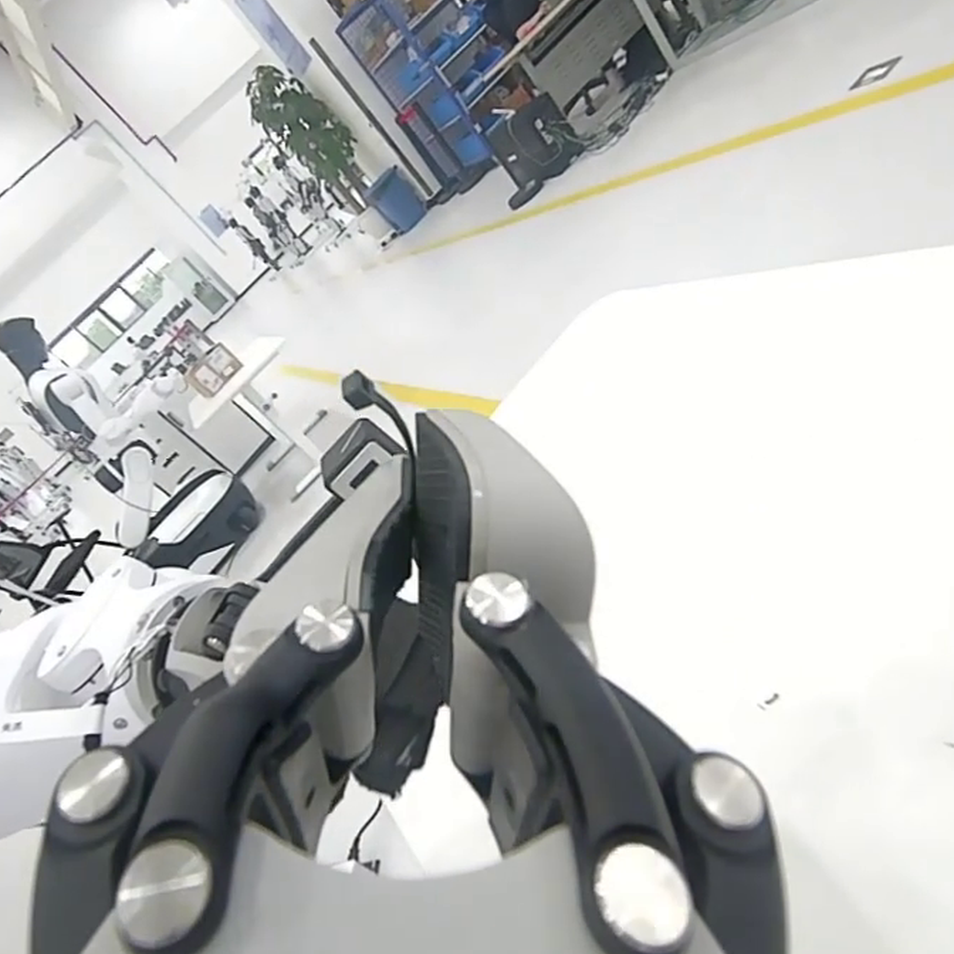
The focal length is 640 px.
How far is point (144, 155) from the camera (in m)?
6.238
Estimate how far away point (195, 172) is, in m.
6.359
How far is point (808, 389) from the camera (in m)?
0.478
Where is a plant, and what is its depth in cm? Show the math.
Pixel: (303, 117)
Edge pixels: (251, 77), (367, 188)
Apparent span = sqrt((367 - 251)^2 + (188 - 77)^2) = 161 px
Actual span: about 118.7 cm
Distance = focal length * actual span / apparent span = 640 * 118.7 / 161 = 471.9 cm
